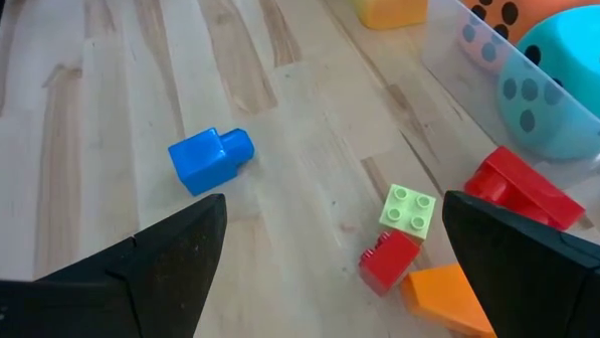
Is a small leftward camera yaw a good way to centre the blue block @ (209, 155)?
[A] no
[B] yes

[B]

Would it be wrong to deny that the red block @ (386, 261) is to the right of the blue block @ (209, 155), from the camera's perspective?
[A] no
[B] yes

[B]

In a selfie-style mirrored version of this photo, is the light green block @ (408, 208) on the right side?
[A] no
[B] yes

[A]

Which gripper side, left or right, should face the light green block @ (408, 208) for a sideways push, as the camera sees it?
[A] left
[B] right

[B]

The orange block @ (439, 297) gets reached by a sideways scan starting at the image centre if the scan goes which way, left or right?
[A] right
[B] left

[A]

